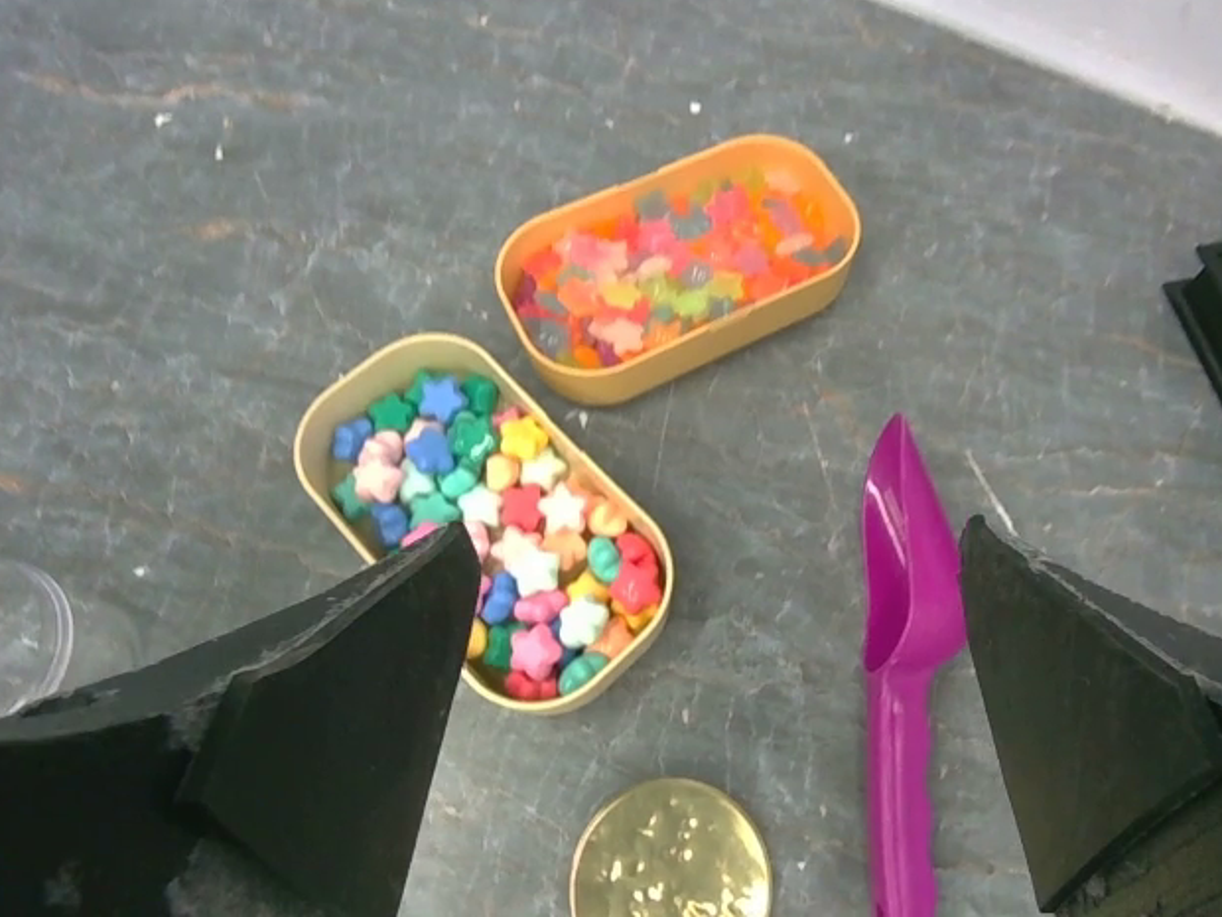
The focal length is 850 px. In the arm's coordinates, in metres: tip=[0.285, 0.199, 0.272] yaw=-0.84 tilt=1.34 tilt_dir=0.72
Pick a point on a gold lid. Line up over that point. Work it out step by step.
Gold lid: pixel (669, 858)
Spot straight below the gripper: (695, 733)
Gap right in the image ≈ -0.011 m
Gap up in the image ≈ -0.051 m
Image right, in the arm's axes = (cos(yaw), sin(yaw)) = (cos(-0.84), sin(-0.84)) = (0.667, -0.745)
Image up, in the arm's axes = (-sin(yaw), cos(yaw)) = (0.745, 0.667)
Move = gap right × image right + gap up × image up = -0.011 × (0.667, -0.745) + (-0.051) × (0.745, 0.667) = (-0.045, -0.026) m
Target = tip + move = (0.285, 0.199) + (-0.045, -0.026) = (0.240, 0.173) m
Length of the move = √((-0.045)² + (-0.026)²) = 0.052 m
Lined up before the move (within 0.02 m)? 0.052 ≥ 0.02, so no
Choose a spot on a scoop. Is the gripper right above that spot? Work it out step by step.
Scoop: pixel (911, 561)
Spot straight below the gripper: (695, 733)
Gap right in the image ≈ 0.089 m
Gap up in the image ≈ 0.062 m
Image right, in the arm's axes = (cos(yaw), sin(yaw)) = (cos(-0.84), sin(-0.84)) = (0.667, -0.745)
Image up, in the arm's axes = (-sin(yaw), cos(yaw)) = (0.745, 0.667)
Move = gap right × image right + gap up × image up = 0.089 × (0.667, -0.745) + 0.062 × (0.745, 0.667) = (0.106, -0.025) m
Target = tip + move = (0.285, 0.199) + (0.106, -0.025) = (0.391, 0.174) m
Length of the move = √(0.106² + (-0.025)²) = 0.109 m
Lined up (within 0.02 m)? 0.109 ≥ 0.02, so no
